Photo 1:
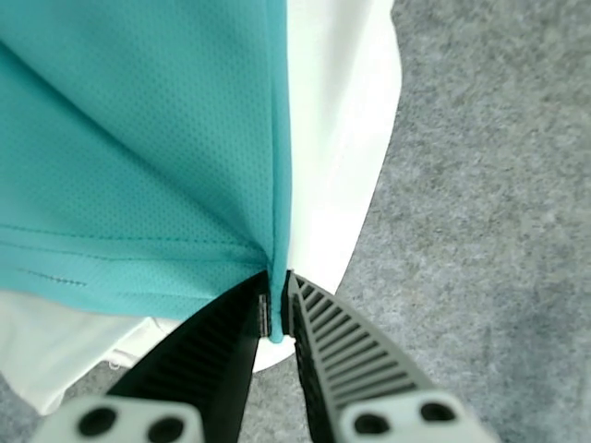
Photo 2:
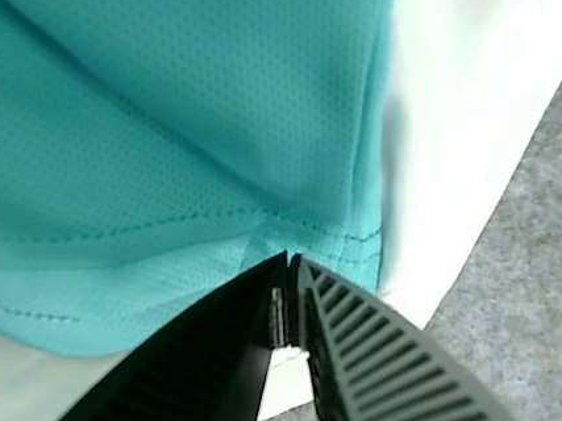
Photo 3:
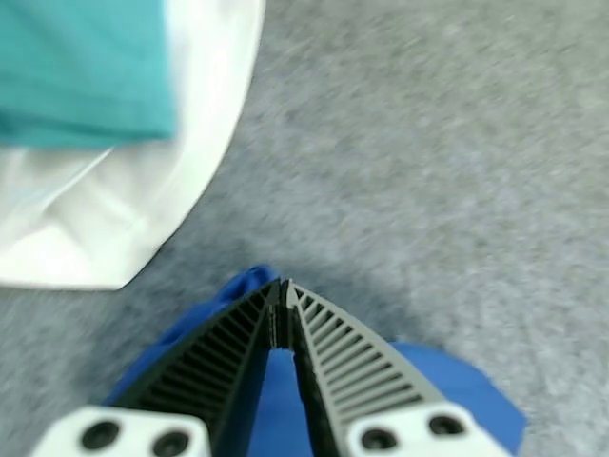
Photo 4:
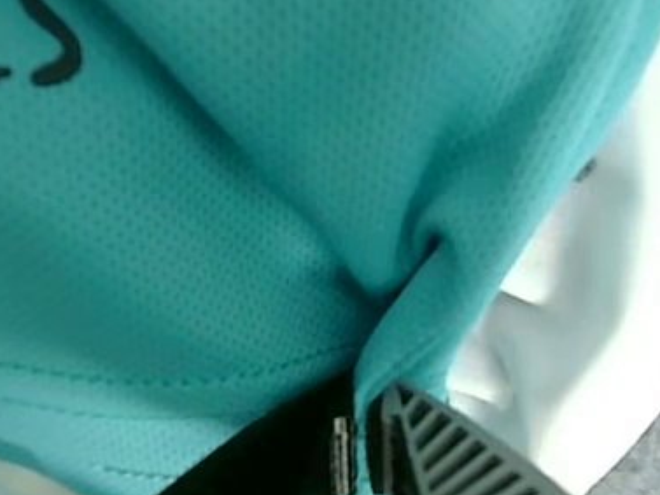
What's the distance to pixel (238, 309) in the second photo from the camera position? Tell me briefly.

Somewhere near 112 mm.

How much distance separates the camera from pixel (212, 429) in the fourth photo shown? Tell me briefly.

About 131 mm from the camera.

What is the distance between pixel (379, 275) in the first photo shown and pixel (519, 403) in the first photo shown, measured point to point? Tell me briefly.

~87 mm

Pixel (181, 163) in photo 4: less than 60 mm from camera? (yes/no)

No

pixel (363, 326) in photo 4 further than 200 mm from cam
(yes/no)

No

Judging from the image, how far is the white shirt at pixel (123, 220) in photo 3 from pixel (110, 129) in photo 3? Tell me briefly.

Best guess: 37 mm.

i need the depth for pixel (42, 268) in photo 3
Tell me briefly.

167 mm.

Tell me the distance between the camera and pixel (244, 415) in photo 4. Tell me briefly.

Maybe 129 mm.

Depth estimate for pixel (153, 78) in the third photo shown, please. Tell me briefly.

Close to 180 mm.

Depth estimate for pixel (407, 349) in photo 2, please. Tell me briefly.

Maybe 96 mm.

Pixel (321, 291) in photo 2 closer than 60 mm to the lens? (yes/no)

No

